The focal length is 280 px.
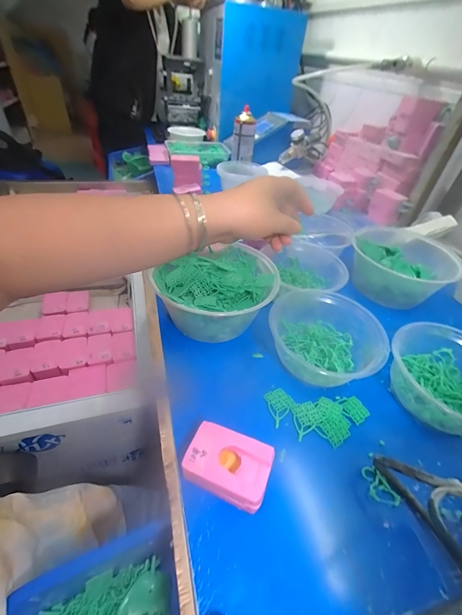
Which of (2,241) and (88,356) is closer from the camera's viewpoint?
(2,241)

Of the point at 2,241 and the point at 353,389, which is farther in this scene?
the point at 353,389

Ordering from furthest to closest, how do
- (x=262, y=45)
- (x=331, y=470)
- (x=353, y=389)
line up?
1. (x=262, y=45)
2. (x=353, y=389)
3. (x=331, y=470)

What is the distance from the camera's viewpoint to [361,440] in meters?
0.293

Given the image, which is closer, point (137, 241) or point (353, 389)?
point (137, 241)

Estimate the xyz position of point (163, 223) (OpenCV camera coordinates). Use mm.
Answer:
(-62, -77, 258)

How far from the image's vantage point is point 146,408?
0.471 m

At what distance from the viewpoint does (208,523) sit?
0.229 metres

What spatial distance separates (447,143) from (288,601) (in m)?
0.788

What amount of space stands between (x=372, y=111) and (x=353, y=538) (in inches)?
45.26

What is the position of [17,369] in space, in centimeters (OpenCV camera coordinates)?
(-37.8, 10.9, 49.9)

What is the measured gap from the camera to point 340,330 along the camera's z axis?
385 mm

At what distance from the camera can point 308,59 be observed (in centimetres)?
101.1

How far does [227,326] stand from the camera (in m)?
0.339

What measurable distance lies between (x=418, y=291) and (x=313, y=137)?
27.93 inches

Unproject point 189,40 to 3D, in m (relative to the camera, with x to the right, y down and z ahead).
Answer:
(-0.149, -0.957, 1.011)

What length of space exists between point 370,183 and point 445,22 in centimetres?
39.6

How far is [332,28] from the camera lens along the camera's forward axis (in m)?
0.945

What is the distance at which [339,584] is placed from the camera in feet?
0.689

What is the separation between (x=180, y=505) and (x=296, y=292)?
26.6cm

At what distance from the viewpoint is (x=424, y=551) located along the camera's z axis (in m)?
0.230

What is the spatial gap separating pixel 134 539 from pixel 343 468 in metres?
0.215

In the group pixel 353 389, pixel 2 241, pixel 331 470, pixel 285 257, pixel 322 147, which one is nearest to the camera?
pixel 2 241
